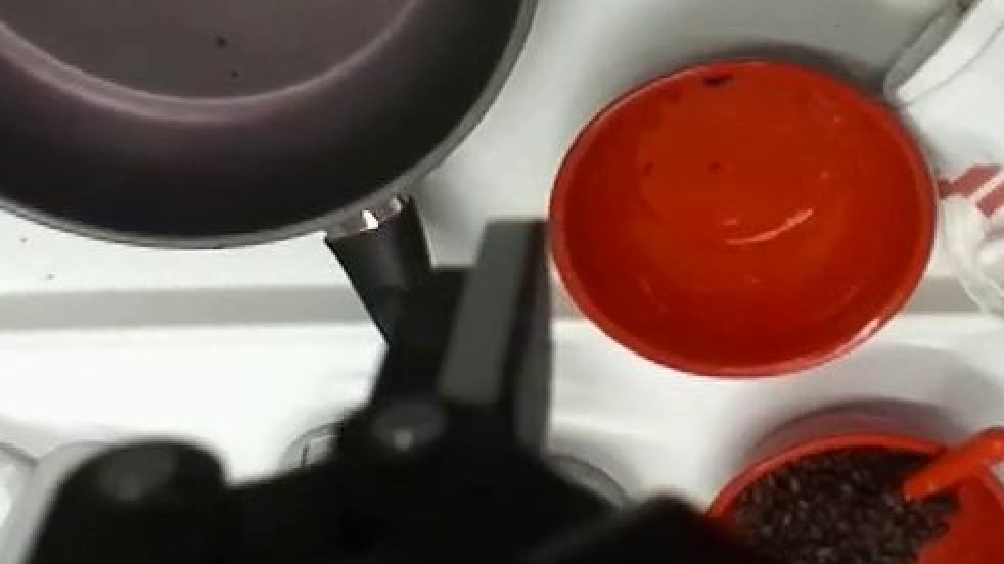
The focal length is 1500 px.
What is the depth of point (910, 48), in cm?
64.9
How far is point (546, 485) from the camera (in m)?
0.108
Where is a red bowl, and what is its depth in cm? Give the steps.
Pixel: (747, 186)
Edge pixels: (551, 219), (933, 219)
Size in pixels = 933 − 551 = 382 px
Real size ≈ 16.3 cm
Depth = focal length × real size / size in pixels = 1500 × 16.3 / 382 = 64.0 cm
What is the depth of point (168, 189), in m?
0.655
